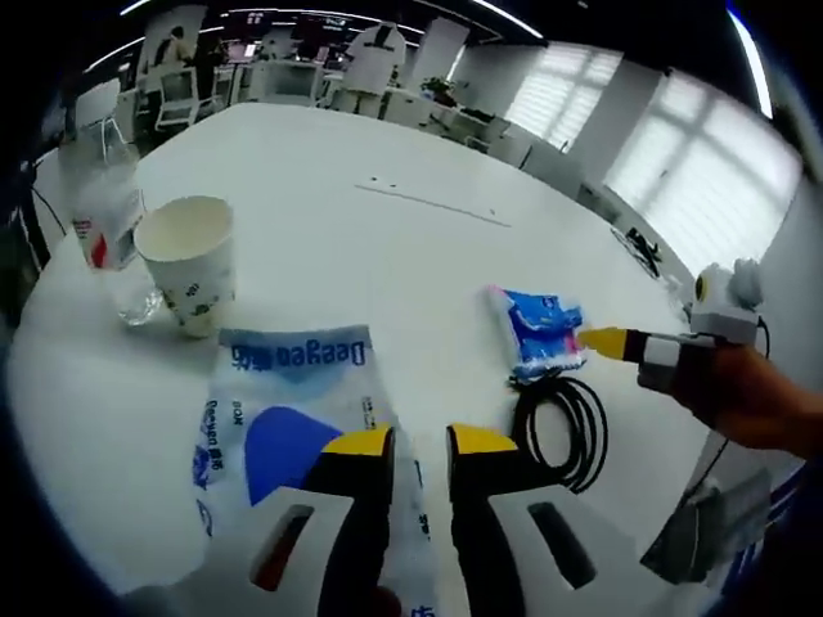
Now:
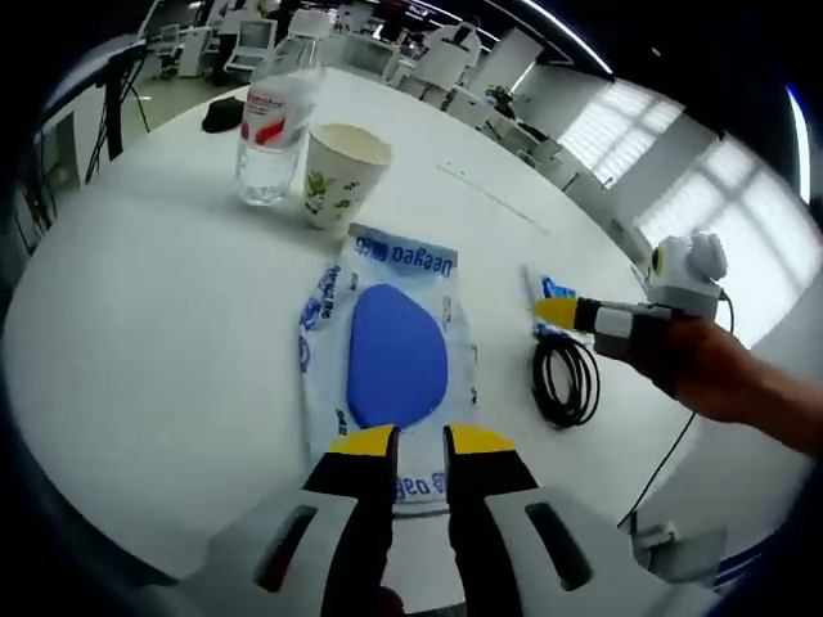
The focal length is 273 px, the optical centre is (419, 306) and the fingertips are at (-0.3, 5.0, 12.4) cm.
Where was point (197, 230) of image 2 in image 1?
[77, 382]
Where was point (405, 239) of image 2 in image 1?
[287, 335]
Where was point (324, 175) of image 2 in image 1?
[163, 287]
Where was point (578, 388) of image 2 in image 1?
[580, 437]
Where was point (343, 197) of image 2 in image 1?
[196, 303]
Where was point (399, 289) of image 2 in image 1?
[294, 409]
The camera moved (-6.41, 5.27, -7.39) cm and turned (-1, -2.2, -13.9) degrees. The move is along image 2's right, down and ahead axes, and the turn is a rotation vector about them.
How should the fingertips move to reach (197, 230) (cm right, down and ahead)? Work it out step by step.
Match in image 1: (77, 382)
Lens distortion: too large to triangulate
Estimated depth ~ 16.3 cm
Right of the camera ~ -18.4 cm
Down from the camera ~ -6.3 cm
From the fingertips = (right, down, depth) - fingertips = (-18.4, -6.3, 16.3) - (-0.3, 5.0, 12.4) = (-18.1, -11.3, 3.9) cm
Between the fingers? no
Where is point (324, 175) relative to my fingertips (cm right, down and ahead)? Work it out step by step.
Match in image 1: (163, 287)
Lens distortion: too large to triangulate
Estimated depth ~ 18.2 cm
Right of the camera ~ -7.3 cm
Down from the camera ~ -10.0 cm
From the fingertips = (right, down, depth) - fingertips = (-7.3, -10.0, 18.2) - (-0.3, 5.0, 12.4) = (-7.0, -15.0, 5.8) cm
Between the fingers? no
